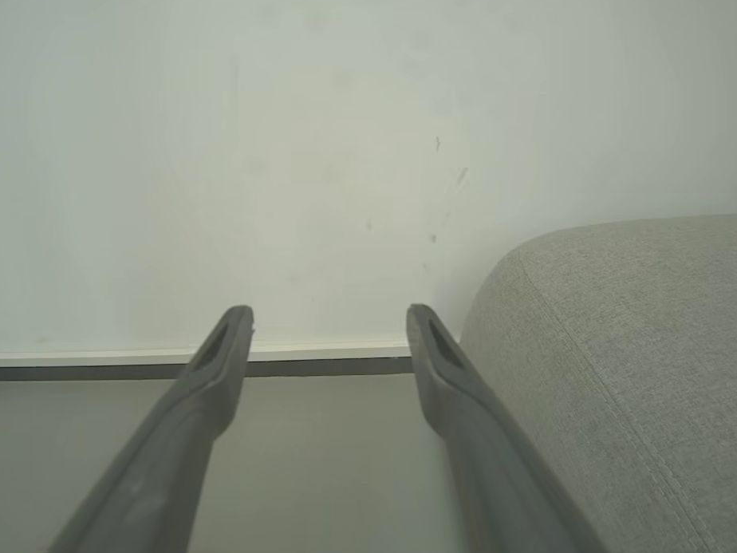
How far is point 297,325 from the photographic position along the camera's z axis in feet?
2.056

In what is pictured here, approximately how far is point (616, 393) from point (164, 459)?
0.256 m

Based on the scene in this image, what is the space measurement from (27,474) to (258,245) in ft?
1.697

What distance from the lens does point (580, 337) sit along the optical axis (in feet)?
0.908

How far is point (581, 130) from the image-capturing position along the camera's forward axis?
0.472m

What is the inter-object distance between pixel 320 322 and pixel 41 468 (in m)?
0.501

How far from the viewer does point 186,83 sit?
44.8 centimetres

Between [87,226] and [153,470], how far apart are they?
618 millimetres

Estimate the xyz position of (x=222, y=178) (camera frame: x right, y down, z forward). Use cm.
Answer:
(-19.1, -12.8, 50.3)

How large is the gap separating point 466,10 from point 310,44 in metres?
0.163

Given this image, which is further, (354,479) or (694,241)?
(354,479)

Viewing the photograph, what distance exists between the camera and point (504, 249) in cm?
55.0

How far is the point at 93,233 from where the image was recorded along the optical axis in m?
0.545

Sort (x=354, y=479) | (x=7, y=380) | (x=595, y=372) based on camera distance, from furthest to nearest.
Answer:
(x=7, y=380), (x=354, y=479), (x=595, y=372)

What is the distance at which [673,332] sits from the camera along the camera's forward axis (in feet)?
0.808

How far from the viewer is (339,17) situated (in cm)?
41.9

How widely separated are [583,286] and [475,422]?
28.1 cm

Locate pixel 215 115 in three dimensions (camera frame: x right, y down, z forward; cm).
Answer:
(-18.3, -19.3, 46.5)

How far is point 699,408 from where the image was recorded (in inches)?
8.06

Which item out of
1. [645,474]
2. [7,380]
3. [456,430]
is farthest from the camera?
[7,380]

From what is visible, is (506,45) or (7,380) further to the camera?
(7,380)

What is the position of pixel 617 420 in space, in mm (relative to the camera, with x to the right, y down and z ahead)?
(144, 83, 225)

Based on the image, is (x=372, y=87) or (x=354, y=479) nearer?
(x=372, y=87)
